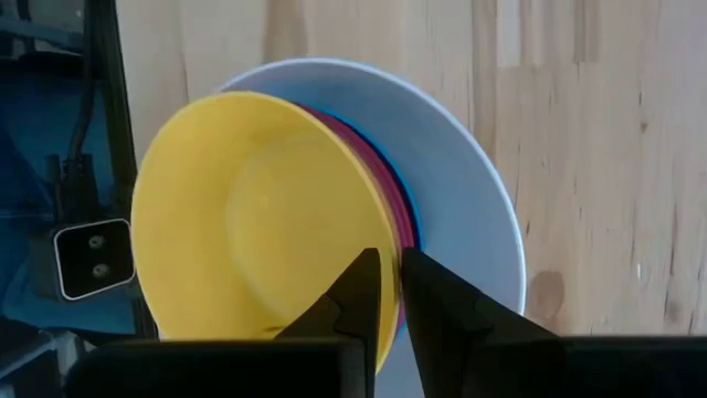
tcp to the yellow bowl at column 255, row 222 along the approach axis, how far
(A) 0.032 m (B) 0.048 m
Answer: B
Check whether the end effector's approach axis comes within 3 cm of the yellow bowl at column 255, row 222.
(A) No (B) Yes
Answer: A
